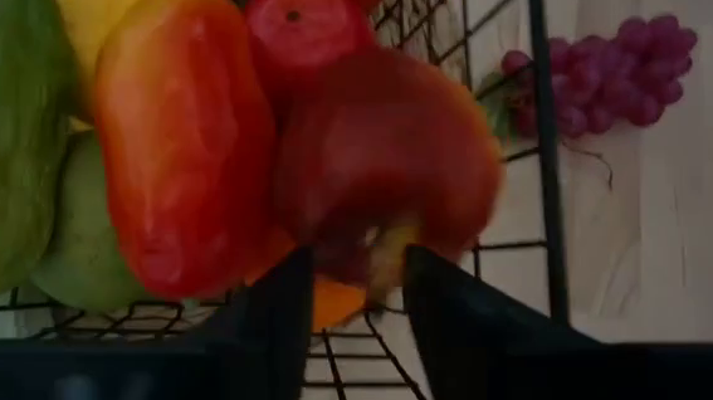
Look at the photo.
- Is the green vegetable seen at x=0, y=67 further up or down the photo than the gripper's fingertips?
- Up.
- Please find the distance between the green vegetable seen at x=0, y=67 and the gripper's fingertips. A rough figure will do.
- 135 millimeters.
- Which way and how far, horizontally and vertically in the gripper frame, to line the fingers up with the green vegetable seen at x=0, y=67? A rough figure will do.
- Left: 119 millimeters, then up: 50 millimeters.
